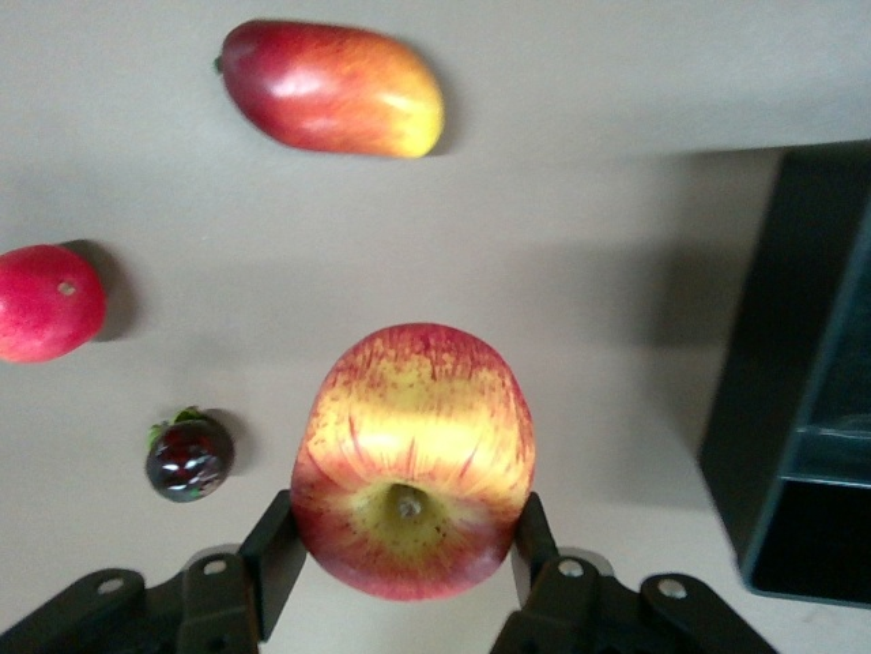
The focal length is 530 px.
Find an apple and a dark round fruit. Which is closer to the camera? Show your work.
Apple: at (415, 463), depth ≈ 12.5 cm
Dark round fruit: at (192, 455), depth ≈ 37.2 cm
Depths: 12.5 < 37.2
Answer: apple
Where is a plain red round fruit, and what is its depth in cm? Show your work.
Pixel: (52, 299)
Opposite edges: (53, 245), (53, 359)
Size in the image = 359 - 245 = 114 px
Real size ≈ 7.3 cm
Depth = focal length * real size / size in the image = 530 * 7.3 / 114 = 33.9 cm
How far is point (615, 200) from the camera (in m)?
0.32
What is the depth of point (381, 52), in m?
0.26
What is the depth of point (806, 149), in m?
0.29
